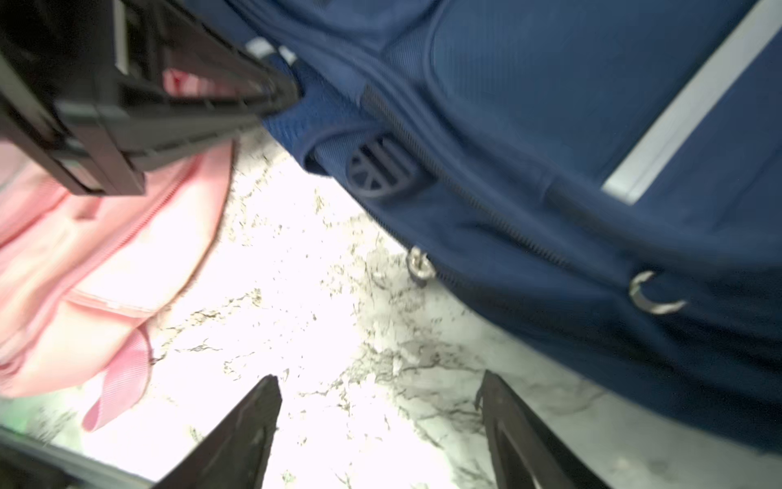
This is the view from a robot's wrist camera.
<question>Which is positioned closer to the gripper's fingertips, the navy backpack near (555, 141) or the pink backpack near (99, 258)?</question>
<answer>the navy backpack</answer>
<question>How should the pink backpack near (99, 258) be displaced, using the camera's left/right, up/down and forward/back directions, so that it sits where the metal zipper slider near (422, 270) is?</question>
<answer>right by 20.2 centimetres / down by 0.3 centimetres / back by 3.7 centimetres</answer>
